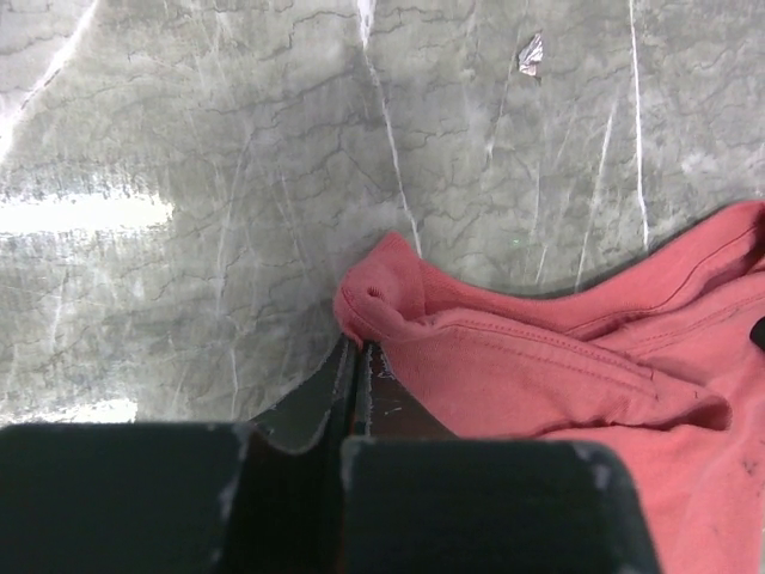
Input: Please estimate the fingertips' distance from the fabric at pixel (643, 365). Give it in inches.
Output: 4.8 inches
